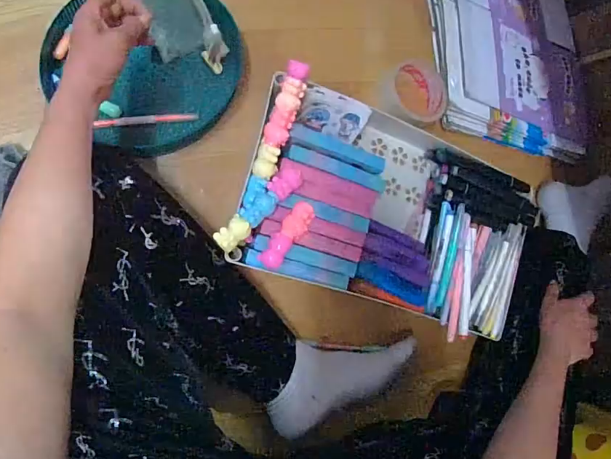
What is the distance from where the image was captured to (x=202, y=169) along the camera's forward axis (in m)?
0.534

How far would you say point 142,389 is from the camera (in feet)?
1.221

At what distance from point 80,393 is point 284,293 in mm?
285

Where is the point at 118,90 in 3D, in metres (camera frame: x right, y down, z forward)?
(-0.218, -0.178, 0.496)

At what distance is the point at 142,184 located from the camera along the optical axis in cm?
40.7

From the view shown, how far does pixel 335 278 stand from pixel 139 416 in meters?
0.263

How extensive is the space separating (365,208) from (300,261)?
118 millimetres

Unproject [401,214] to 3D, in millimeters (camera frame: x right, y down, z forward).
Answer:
(133, -24, 612)

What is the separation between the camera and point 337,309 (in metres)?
0.589

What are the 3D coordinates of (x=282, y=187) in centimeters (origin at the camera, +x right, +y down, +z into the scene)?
(-2.4, -4.5, 47.5)

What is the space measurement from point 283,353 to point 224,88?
330mm

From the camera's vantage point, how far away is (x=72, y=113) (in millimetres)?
325

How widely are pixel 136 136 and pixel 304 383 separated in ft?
1.168

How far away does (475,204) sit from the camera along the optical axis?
22.54 inches

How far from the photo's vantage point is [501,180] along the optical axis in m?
0.580

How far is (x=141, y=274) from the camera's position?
382mm

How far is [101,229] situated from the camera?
0.356 metres
